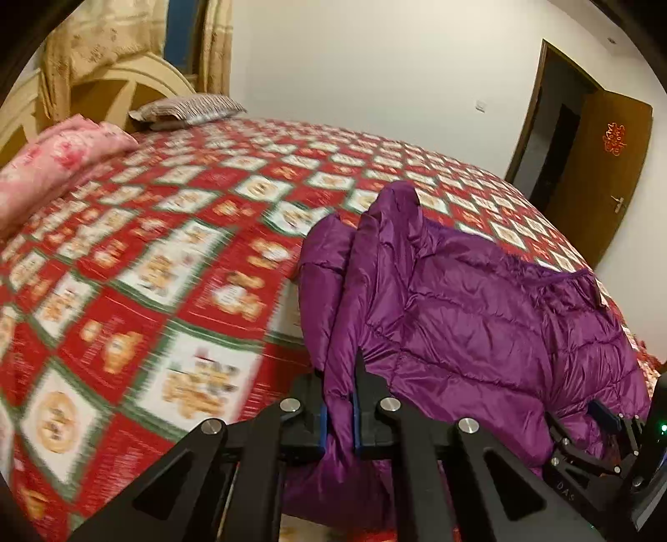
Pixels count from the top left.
is the spot at pixel column 350, row 500 behind the spot at pixel column 233, row 83 depth-wise
nope
How much distance separates the camera from the bed at column 167, row 259?
9.3 in
If I drew a straight line from the spot at pixel column 350, row 500 to the bed at column 167, row 259, how long would it be?
10.8 in
Compare the depth of the spot at pixel column 383, row 341 and the spot at pixel column 462, row 104; which is closer to the camera?
the spot at pixel column 383, row 341
How far is the spot at pixel column 233, row 83 located from the spot at pixel column 327, row 340?
95.1 in
